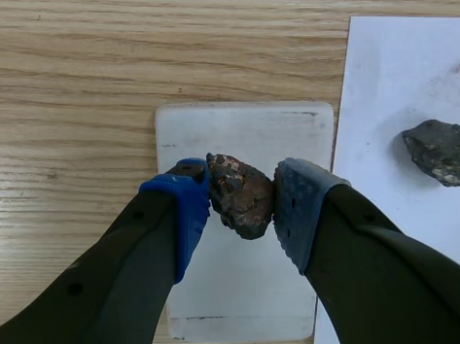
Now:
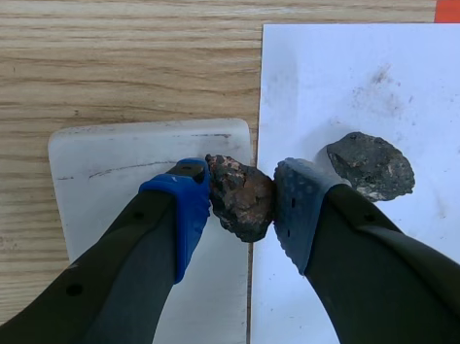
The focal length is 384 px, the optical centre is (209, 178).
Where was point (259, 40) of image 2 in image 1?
[346, 30]
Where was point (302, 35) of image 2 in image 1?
[386, 27]
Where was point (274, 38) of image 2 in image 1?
[360, 29]
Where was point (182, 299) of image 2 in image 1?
[258, 269]
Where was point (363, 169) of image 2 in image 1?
[440, 151]
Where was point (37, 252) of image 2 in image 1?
hidden
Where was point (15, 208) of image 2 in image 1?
[116, 174]
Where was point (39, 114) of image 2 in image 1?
[148, 90]
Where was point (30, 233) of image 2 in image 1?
[127, 198]
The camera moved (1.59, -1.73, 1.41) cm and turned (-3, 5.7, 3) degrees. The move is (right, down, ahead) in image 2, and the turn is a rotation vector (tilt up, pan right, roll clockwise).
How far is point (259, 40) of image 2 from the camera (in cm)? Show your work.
In image 1: (346, 30)
Lens distortion: small
Without the rotation = (346, 30) rotated by (3, -5.7, -3) degrees = (298, 5)
Parallax in x = 298 - 259 = 39 px
Pixels from centre = 298 - 209 = 89 px
Depth = (focal length × move right - pixels from centre × move ahead) / parallax = (384 × 1.59 - 89 × 1.41) / 39 = (610.56 - 125.49) / 39 = 485.07 / 39 = 12.4 cm
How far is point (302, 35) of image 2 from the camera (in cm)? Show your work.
In image 1: (386, 27)
Lens distortion: small
Without the rotation = (386, 27) rotated by (3, -5.7, -3) degrees = (337, 2)
Parallax in x = 337 - 302 = 35 px
Pixels from centre = 337 - 209 = 128 px
Depth = (focal length × move right - pixels from centre × move ahead) / parallax = (384 × 1.59 - 128 × 1.41) / 35 = (610.56 - 180.48) / 35 = 430.08 / 35 = 12.3 cm
